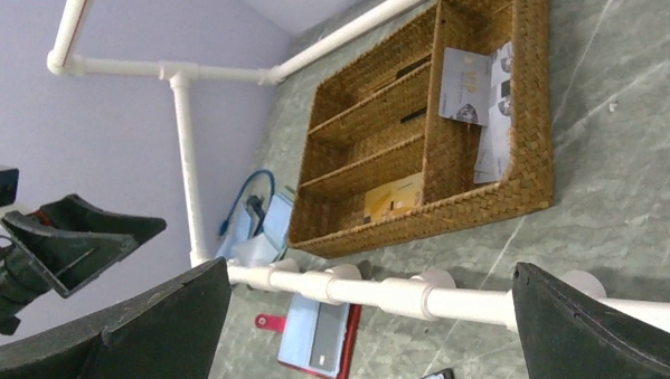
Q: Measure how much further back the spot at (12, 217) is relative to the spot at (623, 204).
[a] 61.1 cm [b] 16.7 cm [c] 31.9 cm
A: [b] 16.7 cm
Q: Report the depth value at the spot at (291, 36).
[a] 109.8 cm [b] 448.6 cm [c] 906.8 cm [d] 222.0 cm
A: [a] 109.8 cm
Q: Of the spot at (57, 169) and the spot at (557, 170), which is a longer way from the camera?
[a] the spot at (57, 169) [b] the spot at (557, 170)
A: [a] the spot at (57, 169)
